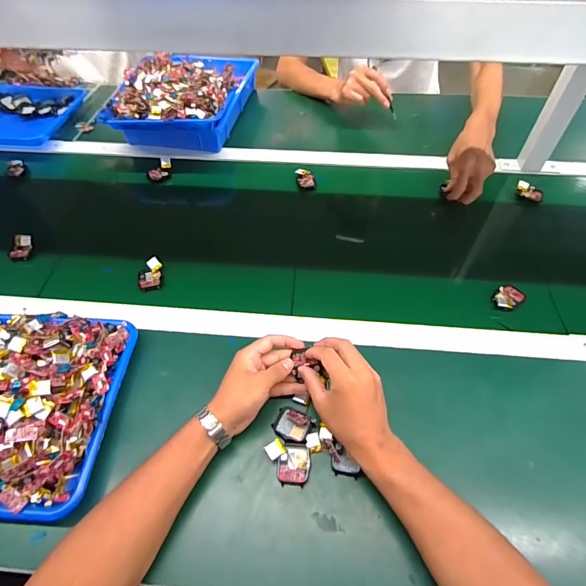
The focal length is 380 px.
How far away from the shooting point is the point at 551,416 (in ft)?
1.595

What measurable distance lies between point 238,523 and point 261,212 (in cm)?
70.7

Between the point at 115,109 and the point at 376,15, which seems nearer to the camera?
the point at 376,15

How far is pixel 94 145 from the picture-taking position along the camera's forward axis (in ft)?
2.790

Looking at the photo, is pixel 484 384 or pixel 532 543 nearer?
pixel 532 543

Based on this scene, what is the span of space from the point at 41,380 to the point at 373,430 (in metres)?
0.390

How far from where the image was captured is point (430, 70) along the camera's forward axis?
1.023 m

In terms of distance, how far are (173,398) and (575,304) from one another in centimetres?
60.3

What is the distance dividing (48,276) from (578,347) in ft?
2.681

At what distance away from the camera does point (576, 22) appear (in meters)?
0.265

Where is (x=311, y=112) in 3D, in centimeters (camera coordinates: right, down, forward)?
(4.5, -44.7, 94.9)

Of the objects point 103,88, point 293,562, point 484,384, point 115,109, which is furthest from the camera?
point 103,88

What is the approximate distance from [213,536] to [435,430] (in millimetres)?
290

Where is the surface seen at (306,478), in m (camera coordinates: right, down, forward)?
(0.016, 0.213, 0.439)

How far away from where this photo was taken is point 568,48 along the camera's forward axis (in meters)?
0.277

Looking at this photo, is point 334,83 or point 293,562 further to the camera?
point 334,83

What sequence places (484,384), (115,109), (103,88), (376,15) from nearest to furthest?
(376,15), (484,384), (115,109), (103,88)

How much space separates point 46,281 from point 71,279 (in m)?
0.048

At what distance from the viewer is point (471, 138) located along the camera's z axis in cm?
69.5

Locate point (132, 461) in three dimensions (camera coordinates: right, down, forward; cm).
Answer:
(-19.4, 20.3, 46.1)

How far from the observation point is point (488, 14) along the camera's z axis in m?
0.267

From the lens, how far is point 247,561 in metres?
0.395

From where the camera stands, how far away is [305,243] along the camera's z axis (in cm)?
109.1
